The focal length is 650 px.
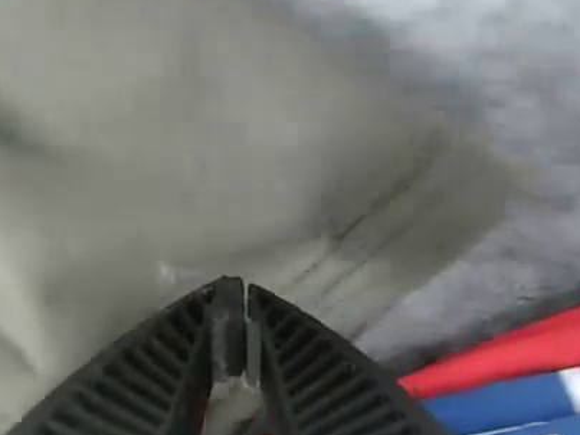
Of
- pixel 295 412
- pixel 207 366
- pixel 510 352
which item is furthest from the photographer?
pixel 510 352

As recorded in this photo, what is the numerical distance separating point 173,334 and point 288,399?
26 millimetres

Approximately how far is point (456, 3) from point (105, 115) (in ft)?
0.25

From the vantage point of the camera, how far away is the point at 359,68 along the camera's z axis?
0.435 ft

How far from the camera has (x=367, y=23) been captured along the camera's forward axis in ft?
0.42

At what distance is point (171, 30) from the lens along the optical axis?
5.17 inches

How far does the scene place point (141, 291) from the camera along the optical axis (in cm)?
15.6

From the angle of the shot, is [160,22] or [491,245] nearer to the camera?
[160,22]

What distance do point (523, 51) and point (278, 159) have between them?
5.5 cm

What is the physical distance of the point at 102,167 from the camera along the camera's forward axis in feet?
0.49

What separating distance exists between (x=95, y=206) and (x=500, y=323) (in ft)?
0.34

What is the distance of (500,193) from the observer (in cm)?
14.5

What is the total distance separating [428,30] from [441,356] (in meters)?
0.09

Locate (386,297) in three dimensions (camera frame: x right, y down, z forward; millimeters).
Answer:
(24, 20, 163)

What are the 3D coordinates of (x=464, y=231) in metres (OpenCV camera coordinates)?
(0.040, 0.003, 0.151)

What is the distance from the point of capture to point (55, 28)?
13.2cm

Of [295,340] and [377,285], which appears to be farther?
[377,285]

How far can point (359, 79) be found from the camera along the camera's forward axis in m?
0.13

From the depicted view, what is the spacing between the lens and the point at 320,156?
143mm

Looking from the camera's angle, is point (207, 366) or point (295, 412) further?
point (207, 366)

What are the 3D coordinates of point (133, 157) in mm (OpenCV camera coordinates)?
(-36, -14, 148)

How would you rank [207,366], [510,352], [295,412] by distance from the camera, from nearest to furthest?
[295,412]
[207,366]
[510,352]

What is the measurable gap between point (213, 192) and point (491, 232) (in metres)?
0.07
